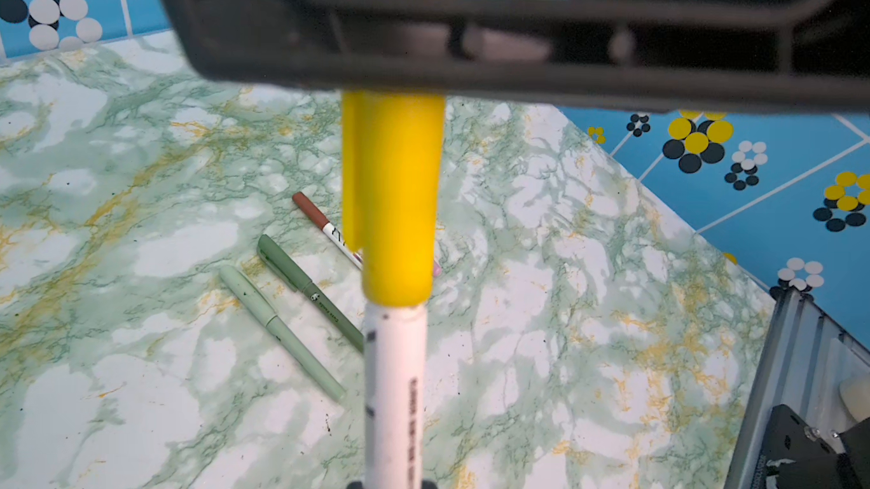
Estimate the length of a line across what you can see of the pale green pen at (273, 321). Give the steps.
Real size ≈ 13.4 cm
Edge pixels: (222, 266), (343, 396)
Apparent size = √((343 − 222)² + (396 − 266)²) = 178 px
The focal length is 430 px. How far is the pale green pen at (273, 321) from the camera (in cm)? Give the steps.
Distance = focal length × real size ÷ apparent size = 430 × 13.4 ÷ 178 = 32.4 cm
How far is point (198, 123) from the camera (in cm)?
42.2
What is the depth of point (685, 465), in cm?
38.7
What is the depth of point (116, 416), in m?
0.277
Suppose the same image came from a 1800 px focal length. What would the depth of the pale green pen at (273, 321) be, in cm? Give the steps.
Distance = focal length × real size ÷ apparent size = 1800 × 13.4 ÷ 178 = 135.5 cm
